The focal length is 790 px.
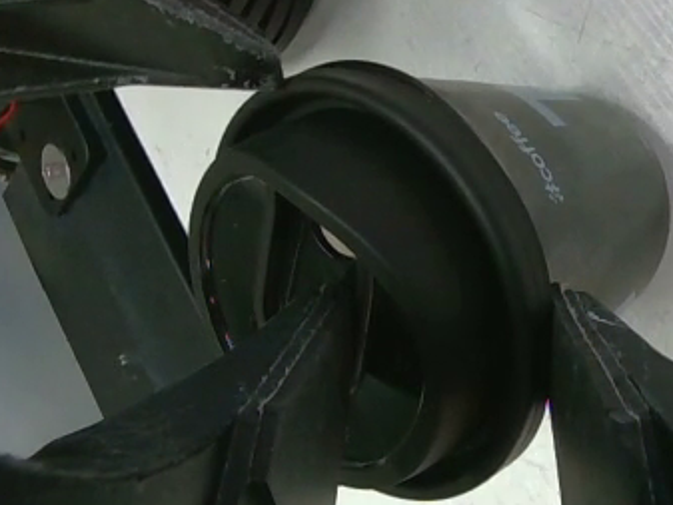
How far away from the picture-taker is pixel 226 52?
0.461ft

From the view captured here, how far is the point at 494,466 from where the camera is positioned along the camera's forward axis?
14.0cm

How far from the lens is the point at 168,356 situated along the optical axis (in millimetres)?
411

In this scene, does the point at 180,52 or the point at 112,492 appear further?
the point at 180,52

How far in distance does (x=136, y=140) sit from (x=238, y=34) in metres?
0.28

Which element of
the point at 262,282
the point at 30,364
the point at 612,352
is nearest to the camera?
the point at 612,352

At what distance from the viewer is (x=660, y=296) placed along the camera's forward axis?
213mm

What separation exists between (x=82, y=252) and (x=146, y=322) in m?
0.06

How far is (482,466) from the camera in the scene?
0.14 meters

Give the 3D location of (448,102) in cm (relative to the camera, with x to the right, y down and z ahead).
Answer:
(2.0, -2.7, 14.0)

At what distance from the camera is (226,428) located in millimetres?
84

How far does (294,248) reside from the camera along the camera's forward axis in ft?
0.52

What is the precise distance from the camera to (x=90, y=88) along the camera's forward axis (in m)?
0.15

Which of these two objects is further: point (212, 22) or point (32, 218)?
point (32, 218)

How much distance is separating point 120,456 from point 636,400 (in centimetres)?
5.4

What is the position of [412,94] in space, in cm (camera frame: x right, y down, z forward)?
(1.4, -2.8, 13.8)

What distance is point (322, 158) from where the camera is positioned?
0.450ft

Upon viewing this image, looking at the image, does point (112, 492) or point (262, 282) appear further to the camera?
point (262, 282)

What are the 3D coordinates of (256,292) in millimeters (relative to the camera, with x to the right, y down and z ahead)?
(-16, 8, 165)

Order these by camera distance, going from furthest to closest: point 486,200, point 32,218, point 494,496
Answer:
point 32,218 > point 494,496 > point 486,200

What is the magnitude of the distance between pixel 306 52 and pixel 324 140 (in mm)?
159

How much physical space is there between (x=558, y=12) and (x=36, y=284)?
15.17 inches

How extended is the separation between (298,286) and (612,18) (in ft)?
0.38
